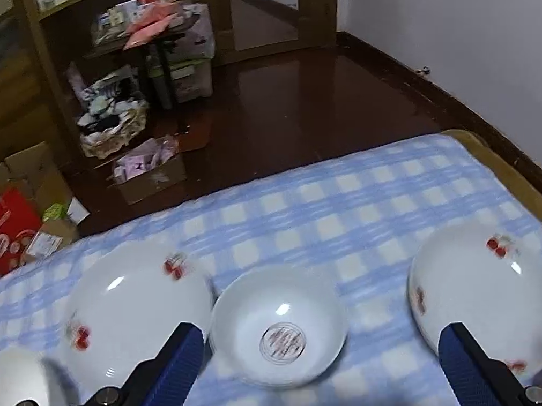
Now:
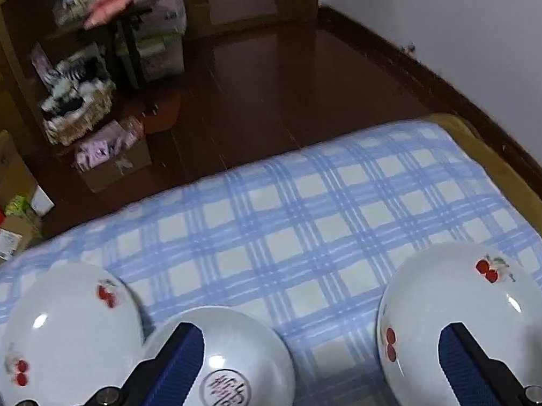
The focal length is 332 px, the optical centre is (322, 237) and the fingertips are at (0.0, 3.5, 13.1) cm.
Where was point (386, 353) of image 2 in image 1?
[417, 307]
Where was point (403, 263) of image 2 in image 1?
[426, 240]
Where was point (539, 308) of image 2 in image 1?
out of view
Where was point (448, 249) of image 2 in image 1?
[462, 228]
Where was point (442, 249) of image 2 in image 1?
[456, 228]
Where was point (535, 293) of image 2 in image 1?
[539, 266]
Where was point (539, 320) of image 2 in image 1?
out of view
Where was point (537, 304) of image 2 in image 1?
[541, 275]
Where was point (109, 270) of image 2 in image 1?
[174, 249]
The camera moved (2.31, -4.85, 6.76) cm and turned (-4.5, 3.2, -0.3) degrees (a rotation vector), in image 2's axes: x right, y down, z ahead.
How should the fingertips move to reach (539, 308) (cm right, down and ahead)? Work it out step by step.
Match in image 1: out of view, so can't triangulate
Depth ~ 27.3 cm
Right of the camera ~ 21.6 cm
Down from the camera ~ 7.1 cm
Offset = (right, down, depth) - fingertips = (21.6, 7.1, 27.3) - (0.0, 3.5, 13.1) = (21.6, 3.6, 14.2) cm
Between the fingers? no
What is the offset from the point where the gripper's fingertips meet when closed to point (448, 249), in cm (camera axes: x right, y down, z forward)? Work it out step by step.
Match in image 1: (462, 228)
Lens distortion: small
Corrected for the turn = (462, 228) rotated by (4.5, -3.2, 0.3) degrees = (441, 203)
Shift in y = 203 - 249 = -46 px
Pixels from centre = 203 - 237 = -34 px
Depth = (focal length * move down - pixels from centre * move ahead) / shift = (332 * (-4.85) - (-34) * 6.76) / (-46) = (-1610.2 - (-229.84)) / (-46) = -1380.36 / (-46) = 30.0 cm
Right of the camera ~ 12.1 cm
Down from the camera ~ 1.2 cm
Offset = (right, down, depth) - fingertips = (12.1, 1.2, 30.0) - (0.0, 3.5, 13.1) = (12.1, -2.3, 16.9) cm
Between the fingers? no
